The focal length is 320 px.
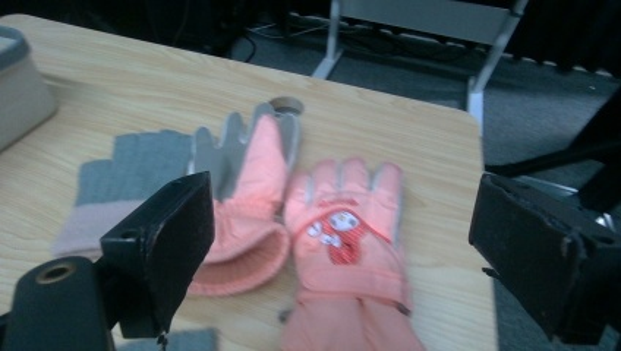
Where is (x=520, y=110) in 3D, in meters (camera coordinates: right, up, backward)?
(0.988, 0.304, -1.482)

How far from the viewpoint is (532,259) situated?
71 millimetres

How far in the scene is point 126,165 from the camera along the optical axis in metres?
0.321

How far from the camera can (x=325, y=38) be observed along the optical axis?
184.9cm

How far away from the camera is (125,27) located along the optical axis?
139.6cm

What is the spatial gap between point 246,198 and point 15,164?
0.263 m

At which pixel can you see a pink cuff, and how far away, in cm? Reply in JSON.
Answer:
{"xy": [90, 223], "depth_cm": 27.3}

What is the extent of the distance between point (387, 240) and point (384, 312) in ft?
0.192

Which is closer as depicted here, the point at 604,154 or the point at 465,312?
the point at 465,312

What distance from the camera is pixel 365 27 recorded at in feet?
6.430

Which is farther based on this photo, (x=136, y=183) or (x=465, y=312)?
(x=136, y=183)

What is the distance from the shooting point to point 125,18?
1.374 meters

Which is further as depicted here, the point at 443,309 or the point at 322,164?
the point at 322,164

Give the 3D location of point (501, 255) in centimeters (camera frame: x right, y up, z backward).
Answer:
(4.9, -2.1, -8.1)

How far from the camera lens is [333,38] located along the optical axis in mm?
1565

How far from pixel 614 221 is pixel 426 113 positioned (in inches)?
42.17

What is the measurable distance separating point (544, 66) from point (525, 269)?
7.387ft

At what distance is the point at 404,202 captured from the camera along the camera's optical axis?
0.322 meters
